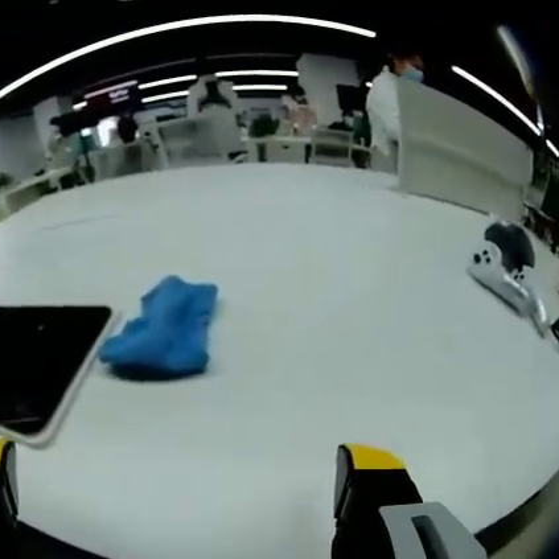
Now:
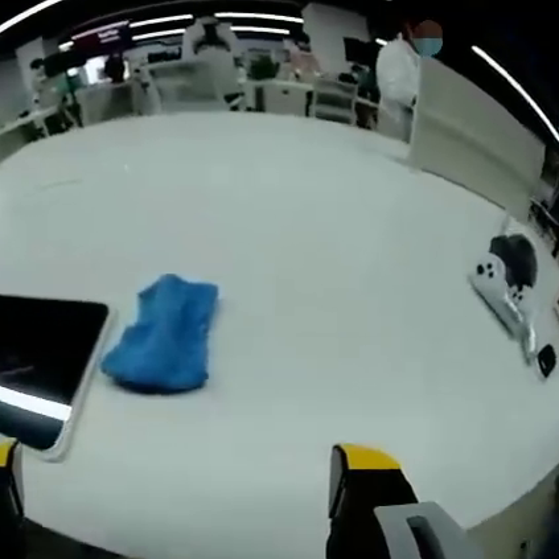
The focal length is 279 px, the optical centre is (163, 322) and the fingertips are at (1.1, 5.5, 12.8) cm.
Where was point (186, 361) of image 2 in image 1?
[186, 344]
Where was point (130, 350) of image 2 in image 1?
[129, 338]
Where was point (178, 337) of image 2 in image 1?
[177, 324]
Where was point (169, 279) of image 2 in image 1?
[171, 280]
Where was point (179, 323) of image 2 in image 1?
[178, 312]
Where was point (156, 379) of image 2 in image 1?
[154, 360]
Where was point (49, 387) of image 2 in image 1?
[46, 379]
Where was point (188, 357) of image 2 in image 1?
[187, 341]
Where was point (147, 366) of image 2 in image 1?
[145, 348]
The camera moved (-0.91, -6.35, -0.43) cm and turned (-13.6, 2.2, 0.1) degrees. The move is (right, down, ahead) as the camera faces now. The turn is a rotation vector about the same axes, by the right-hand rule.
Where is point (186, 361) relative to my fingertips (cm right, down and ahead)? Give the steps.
Same point in image 1: (186, 344)
Lens distortion: small
Without the rotation = (186, 344) rotated by (13.6, -2.2, -0.1) degrees = (175, 277)
Disparity in y = 277 − 361 = -84 px
Pixels from centre = 277 − 322 = -45 px
Depth = (focal length × move down − pixels from centre × move ahead) ÷ disparity = (279 × (-6.35) − (-45) × (-0.43)) ÷ (-84) = (-1771.65 − 19.35) ÷ (-84) = -1791 ÷ (-84) = 21.3 cm
Right of the camera = (x − centre x) × depth ÷ focal length = (186 − 163) × 21.3 ÷ 279 = 1.8 cm
Down from the camera = (y − centre y) × depth ÷ focal length = (361 − 322) × 21.3 ÷ 279 = 3.0 cm
From the fingertips = (right, down, depth) − fingertips = (1.8, 3.0, 21.3) − (1.1, 5.5, 12.8) = (0.7, -2.5, 8.5) cm
Is that point where the fingertips would close? no
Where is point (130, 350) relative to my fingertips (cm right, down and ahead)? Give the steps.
Same point in image 1: (129, 338)
Lens distortion: small
Without the rotation = (129, 338) rotated by (13.6, -2.2, -0.1) degrees = (117, 271)
Disparity in y = 271 − 350 = -79 px
Pixels from centre = 271 − 322 = -51 px
Depth = (focal length × move down − pixels from centre × move ahead) ÷ disparity = (279 × (-6.35) − (-51) × (-0.43)) ÷ (-79) = (-1771.65 − 21.93) ÷ (-79) = -1793.58 ÷ (-79) = 22.7 cm
Right of the camera = (x − centre x) × depth ÷ focal length = (130 − 163) × 22.7 ÷ 279 = -2.7 cm
Down from the camera = (y − centre y) × depth ÷ focal length = (350 − 322) × 22.7 ÷ 279 = 2.3 cm
From the fingertips = (right, down, depth) − fingertips = (-2.7, 2.3, 22.7) − (1.1, 5.5, 12.8) = (-3.8, -3.2, 9.9) cm
Is that point where the fingertips would close? no
